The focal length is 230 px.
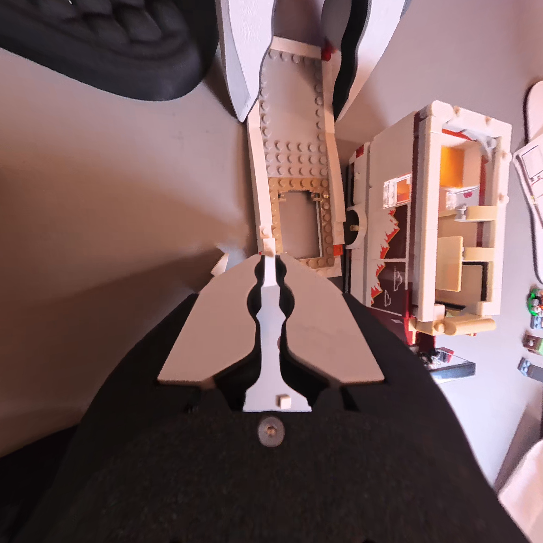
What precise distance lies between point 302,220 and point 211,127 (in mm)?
84

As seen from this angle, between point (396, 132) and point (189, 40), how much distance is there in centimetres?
12.6

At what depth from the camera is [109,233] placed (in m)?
0.130

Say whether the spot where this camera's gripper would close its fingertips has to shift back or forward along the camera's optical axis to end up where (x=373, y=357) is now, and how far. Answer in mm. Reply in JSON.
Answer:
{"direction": "back", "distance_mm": 75}

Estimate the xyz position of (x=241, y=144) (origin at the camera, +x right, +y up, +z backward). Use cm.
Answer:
(-2.0, 8.4, -15.1)

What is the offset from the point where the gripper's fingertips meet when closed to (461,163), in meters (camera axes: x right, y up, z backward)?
(0.125, 0.062, -0.005)

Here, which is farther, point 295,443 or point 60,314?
point 60,314

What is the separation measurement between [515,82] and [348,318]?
13.53 inches

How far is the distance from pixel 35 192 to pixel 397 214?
0.645 ft

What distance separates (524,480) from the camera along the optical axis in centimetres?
25.4

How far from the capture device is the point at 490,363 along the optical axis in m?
0.247

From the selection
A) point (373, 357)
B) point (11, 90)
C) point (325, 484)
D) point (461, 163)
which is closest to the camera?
point (325, 484)

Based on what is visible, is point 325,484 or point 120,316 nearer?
point 325,484

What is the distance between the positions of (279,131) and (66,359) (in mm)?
188

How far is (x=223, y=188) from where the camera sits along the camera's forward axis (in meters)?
0.149

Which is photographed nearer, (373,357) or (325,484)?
(325,484)

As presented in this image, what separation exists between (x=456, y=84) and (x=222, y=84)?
21.8 cm

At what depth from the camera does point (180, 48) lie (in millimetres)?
121

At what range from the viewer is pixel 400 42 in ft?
0.614

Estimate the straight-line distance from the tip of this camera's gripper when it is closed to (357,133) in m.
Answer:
0.126

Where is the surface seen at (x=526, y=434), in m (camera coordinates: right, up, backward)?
(0.310, -0.198, -0.277)

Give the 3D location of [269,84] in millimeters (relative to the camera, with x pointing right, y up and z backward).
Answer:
(-1, 123, -149)

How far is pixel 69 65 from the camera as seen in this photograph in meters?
0.114

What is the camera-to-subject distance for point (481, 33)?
216 mm

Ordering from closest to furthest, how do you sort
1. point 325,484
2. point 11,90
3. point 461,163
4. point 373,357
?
point 325,484 → point 373,357 → point 11,90 → point 461,163

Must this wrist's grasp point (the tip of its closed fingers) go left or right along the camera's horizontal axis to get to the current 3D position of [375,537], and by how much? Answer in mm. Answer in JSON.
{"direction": "right", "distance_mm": 17}

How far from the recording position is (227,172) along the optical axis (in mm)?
149
